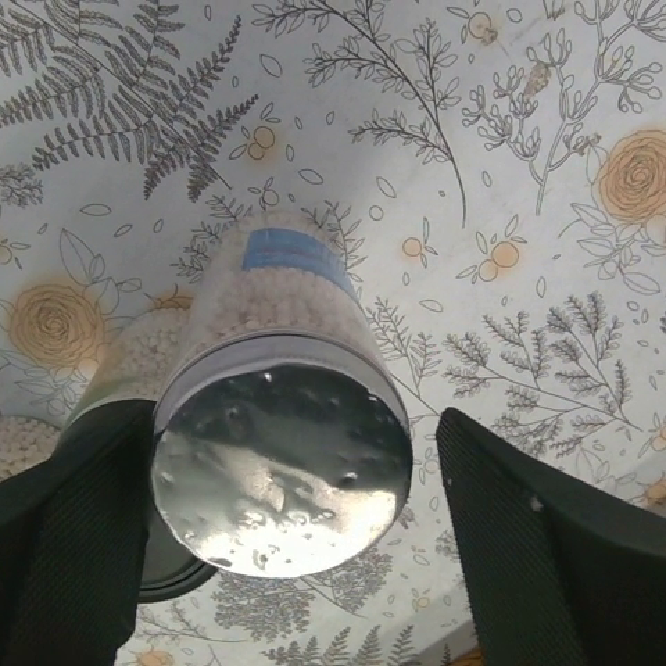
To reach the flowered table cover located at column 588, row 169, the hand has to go right.
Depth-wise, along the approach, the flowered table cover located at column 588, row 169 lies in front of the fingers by 13.7 cm.
